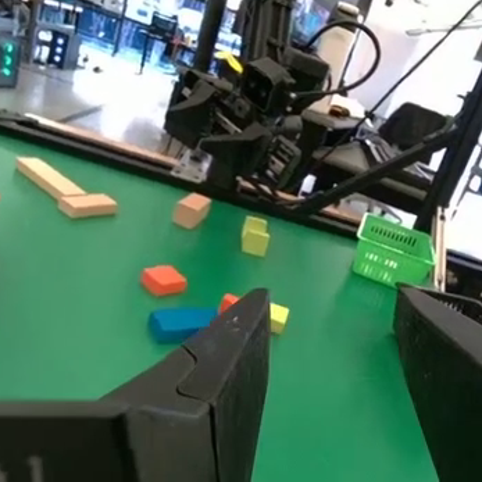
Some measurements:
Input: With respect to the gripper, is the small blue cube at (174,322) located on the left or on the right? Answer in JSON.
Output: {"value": "left"}
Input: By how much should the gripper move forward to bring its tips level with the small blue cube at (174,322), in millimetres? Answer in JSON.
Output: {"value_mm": 229}
